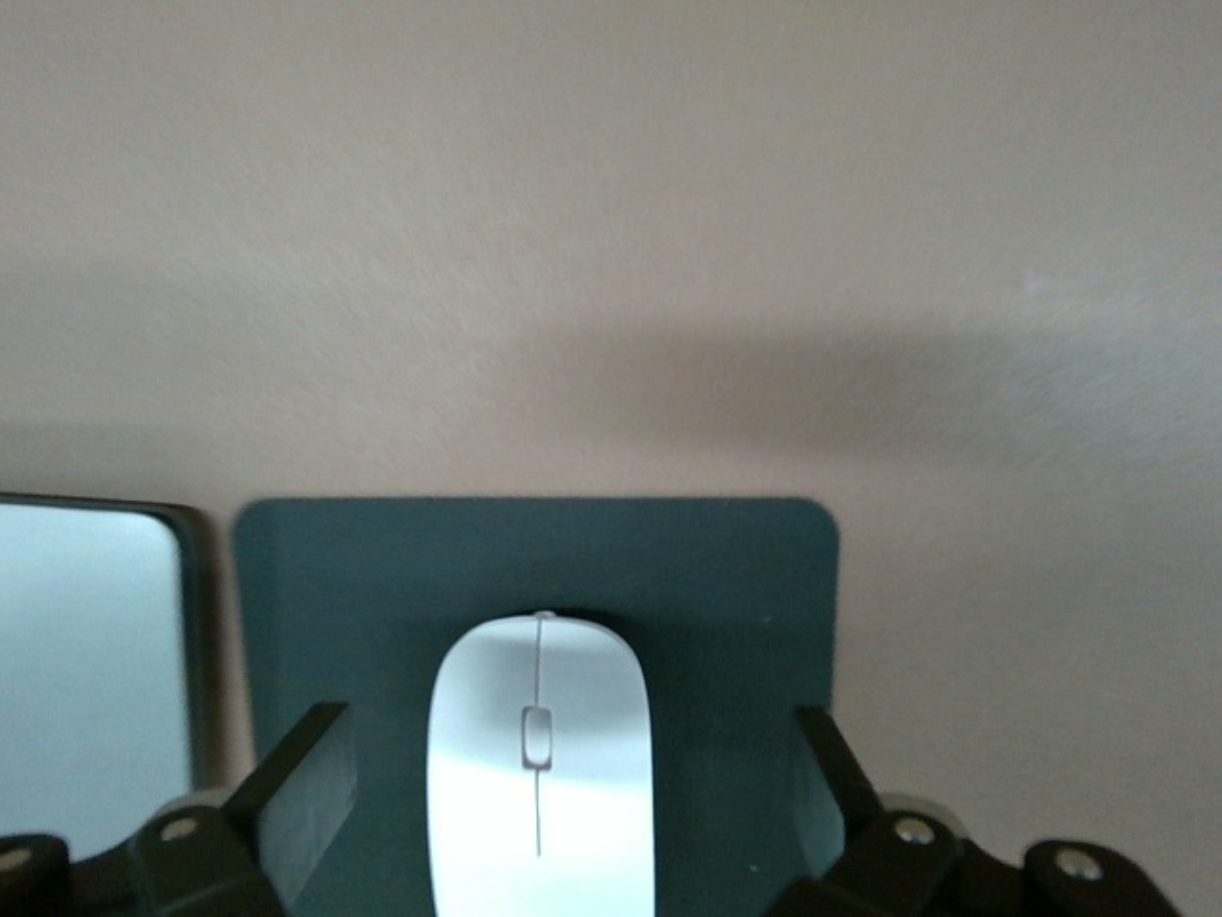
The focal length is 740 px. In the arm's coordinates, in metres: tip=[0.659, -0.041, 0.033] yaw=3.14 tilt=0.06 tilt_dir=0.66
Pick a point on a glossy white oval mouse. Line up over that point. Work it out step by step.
Glossy white oval mouse: pixel (537, 759)
Spot straight below the gripper: (578, 710)
Offset right in the image ≈ -0.011 m
Offset up in the image ≈ -0.013 m
Image right, in the arm's axes = (cos(yaw), sin(yaw)) = (cos(3.14), sin(3.14)) = (-1.000, 0.002)
Image up, in the arm's axes = (-sin(yaw), cos(yaw)) = (-0.002, -1.000)
Move = offset right · image right + offset up · image up = -0.011 · (-1.000, 0.002) + (-0.013) · (-0.002, -1.000) = (0.011, 0.013) m
Goal = tip + move = (0.659, -0.041) + (0.011, 0.013) = (0.670, -0.028) m
Distance to move = √(0.011² + 0.013²) = 0.017 m
Already lined up (within 0.02 m)? 0.017 < 0.02, so yes
